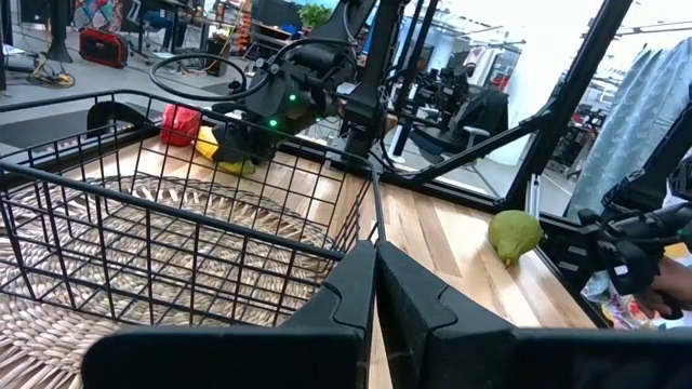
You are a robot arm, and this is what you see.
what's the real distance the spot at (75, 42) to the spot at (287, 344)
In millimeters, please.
5617 millimeters
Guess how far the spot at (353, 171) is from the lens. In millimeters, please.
748 millimeters
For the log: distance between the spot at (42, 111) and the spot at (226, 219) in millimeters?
3143 millimeters
